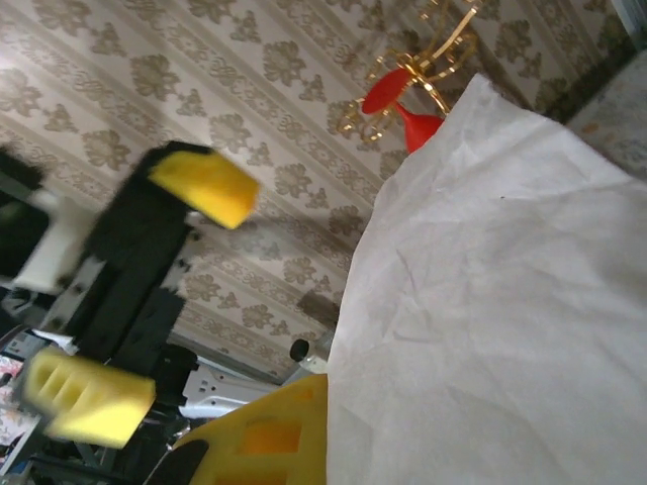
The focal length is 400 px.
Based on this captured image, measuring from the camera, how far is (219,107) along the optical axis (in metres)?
0.628

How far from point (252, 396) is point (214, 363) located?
1.018ft

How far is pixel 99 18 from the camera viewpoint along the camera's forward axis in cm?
54.2

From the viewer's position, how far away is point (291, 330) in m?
0.879

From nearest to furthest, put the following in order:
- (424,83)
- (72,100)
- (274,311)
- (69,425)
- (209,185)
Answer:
(69,425), (209,185), (424,83), (72,100), (274,311)

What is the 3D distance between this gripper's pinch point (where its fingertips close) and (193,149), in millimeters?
171

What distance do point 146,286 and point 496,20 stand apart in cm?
68.5

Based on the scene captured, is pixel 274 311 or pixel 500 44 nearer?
pixel 500 44

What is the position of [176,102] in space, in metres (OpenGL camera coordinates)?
(-0.234, 0.218, -0.612)

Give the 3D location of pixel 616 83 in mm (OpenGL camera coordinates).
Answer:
(481, 264, -648)

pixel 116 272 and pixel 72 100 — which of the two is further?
pixel 72 100

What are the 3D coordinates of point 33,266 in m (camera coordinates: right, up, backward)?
(-0.156, -0.013, -0.208)

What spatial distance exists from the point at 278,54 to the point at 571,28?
0.506m

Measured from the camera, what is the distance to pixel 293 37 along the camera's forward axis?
0.599m

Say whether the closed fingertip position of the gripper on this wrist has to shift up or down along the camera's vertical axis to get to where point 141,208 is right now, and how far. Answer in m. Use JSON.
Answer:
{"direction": "up", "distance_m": 0.055}

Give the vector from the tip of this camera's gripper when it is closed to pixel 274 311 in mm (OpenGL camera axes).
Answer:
(-112, -113, -749)

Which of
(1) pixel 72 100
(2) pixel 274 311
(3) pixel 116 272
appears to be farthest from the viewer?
(2) pixel 274 311

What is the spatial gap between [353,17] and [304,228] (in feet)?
1.203

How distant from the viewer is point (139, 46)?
0.567 meters

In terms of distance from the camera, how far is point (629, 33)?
27.26 inches

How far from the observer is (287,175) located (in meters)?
0.704

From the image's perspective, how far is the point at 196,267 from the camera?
2.491ft

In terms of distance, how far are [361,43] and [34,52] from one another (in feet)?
1.548

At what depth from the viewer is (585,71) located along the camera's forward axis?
0.714 metres

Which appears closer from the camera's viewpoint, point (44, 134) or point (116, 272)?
point (116, 272)

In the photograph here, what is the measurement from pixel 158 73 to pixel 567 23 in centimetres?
68.0

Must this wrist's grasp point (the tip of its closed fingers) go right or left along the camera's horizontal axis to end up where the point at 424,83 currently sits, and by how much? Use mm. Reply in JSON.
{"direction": "right", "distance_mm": 122}
